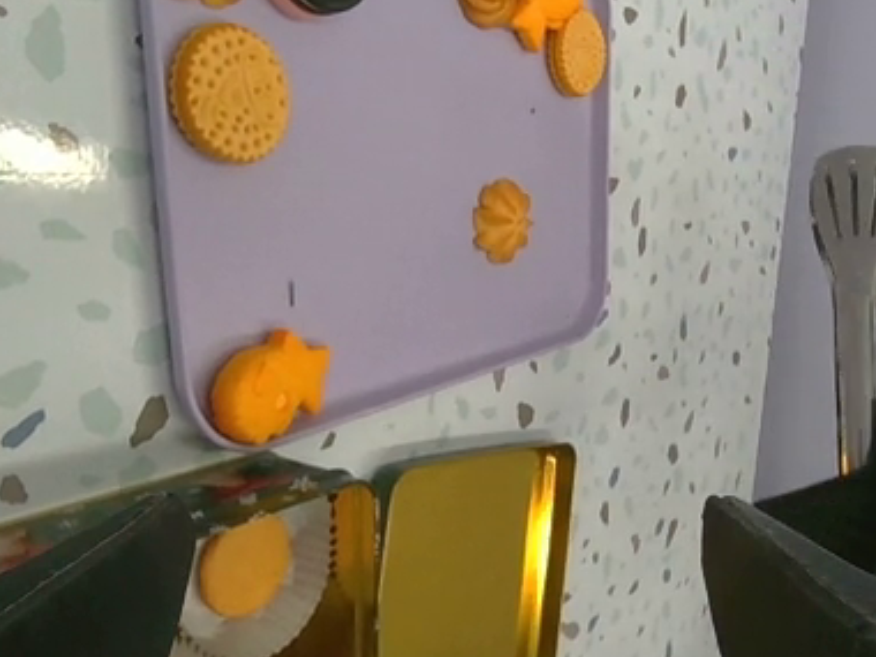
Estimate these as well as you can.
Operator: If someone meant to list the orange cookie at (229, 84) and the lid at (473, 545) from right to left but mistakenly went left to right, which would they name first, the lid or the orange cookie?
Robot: the orange cookie
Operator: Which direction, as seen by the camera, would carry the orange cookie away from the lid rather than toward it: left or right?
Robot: left
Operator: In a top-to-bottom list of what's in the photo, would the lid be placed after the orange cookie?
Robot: yes
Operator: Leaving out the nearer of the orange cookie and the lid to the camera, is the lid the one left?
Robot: yes
